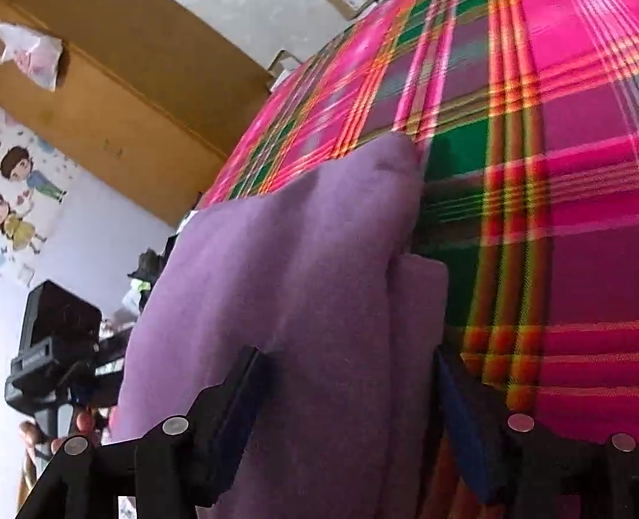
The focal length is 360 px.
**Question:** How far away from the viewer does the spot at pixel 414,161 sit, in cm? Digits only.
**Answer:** 16.1

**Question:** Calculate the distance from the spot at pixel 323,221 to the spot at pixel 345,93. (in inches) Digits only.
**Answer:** 10.9

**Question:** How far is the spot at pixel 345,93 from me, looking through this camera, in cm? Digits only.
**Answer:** 37.3

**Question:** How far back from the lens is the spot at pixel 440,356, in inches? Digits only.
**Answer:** 4.3

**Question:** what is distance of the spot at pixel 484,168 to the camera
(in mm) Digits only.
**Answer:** 159

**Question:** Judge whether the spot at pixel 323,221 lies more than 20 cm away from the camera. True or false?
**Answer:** false

